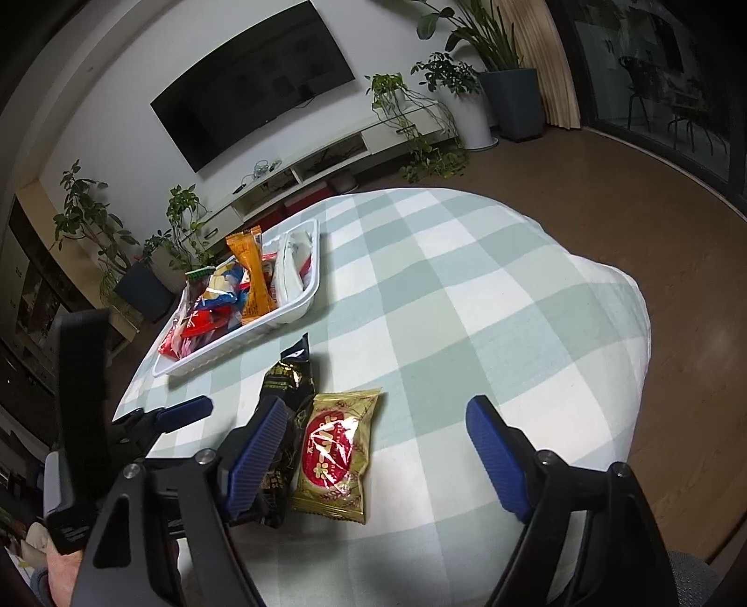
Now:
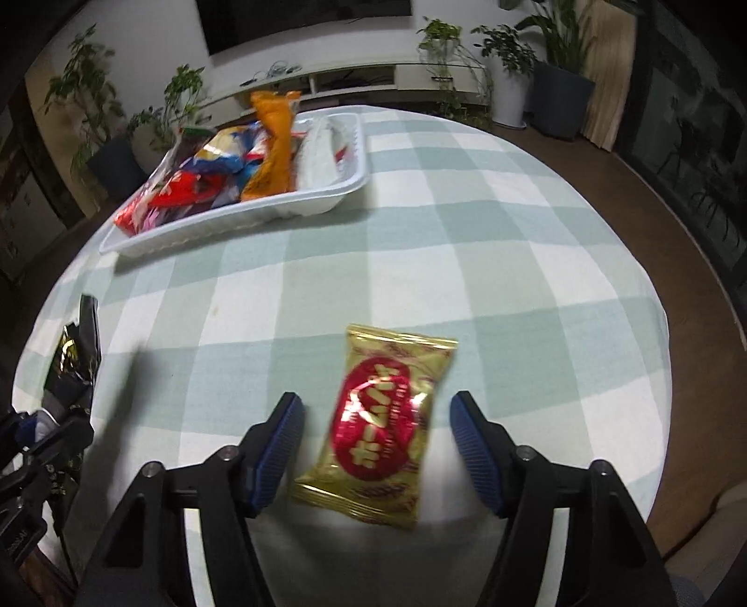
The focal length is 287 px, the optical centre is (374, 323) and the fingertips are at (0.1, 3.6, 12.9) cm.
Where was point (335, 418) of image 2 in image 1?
[303, 452]
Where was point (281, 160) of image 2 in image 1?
[259, 288]
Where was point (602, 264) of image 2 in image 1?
[519, 276]
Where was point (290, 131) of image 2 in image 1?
[262, 260]
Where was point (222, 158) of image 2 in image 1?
[221, 295]
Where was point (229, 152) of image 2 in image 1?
[224, 290]
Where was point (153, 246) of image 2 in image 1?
[194, 366]
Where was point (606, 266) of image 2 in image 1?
[524, 276]
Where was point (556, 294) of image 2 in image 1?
[467, 325]
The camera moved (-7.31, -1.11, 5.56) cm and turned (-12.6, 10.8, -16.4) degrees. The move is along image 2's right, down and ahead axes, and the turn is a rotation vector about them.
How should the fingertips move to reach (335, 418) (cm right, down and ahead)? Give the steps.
In image 1: (303, 452)
Lens distortion: too large to triangulate
Depth ≈ 10.2 cm
Right of the camera = (x - centre x) · depth / focal length = (335 - 374) · 10.2 / 287 = -1.4 cm
Down from the camera = (y - centre y) · depth / focal length = (418 - 323) · 10.2 / 287 = 3.4 cm
Offset = (right, down, depth) - fingertips = (-1.4, 3.4, 10.2) - (0.1, 3.6, 12.9) = (-1.5, -0.2, -2.7) cm
Between the fingers? maybe
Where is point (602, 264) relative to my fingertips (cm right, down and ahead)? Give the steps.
In image 1: (519, 276)
Lens distortion: too large to triangulate
Depth ≈ 15.5 cm
Right of the camera ≈ 16.4 cm
Down from the camera ≈ -4.3 cm
Offset = (right, down, depth) - fingertips = (16.4, -4.3, 15.5) - (0.1, 3.6, 12.9) = (16.3, -7.9, 2.6) cm
Between the fingers? no
